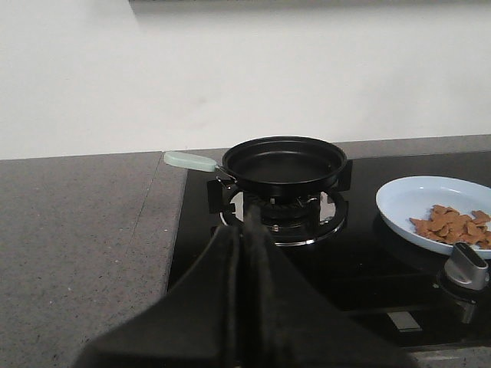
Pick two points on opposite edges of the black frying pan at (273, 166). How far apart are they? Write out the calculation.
True size ≈ 19.2 cm
Edge pixels: (192, 169), (345, 165)
Apparent size = √((345 - 192)² + (169 - 165)²) = 153 px
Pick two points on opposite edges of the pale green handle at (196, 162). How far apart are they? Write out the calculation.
True size ≈ 6.4 cm
Edge pixels: (163, 156), (216, 166)
Apparent size = √((216 - 163)² + (166 - 156)²) = 54 px
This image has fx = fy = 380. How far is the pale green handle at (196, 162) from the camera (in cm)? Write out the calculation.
Depth = focal length × true size / apparent size = 380 × 6.4 / 54 = 45.0 cm
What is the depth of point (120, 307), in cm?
38.9
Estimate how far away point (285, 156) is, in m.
0.56
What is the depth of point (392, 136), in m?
0.81
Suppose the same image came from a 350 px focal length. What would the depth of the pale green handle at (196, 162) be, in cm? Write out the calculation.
Depth = focal length × true size / apparent size = 350 × 6.4 / 54 = 41.5 cm
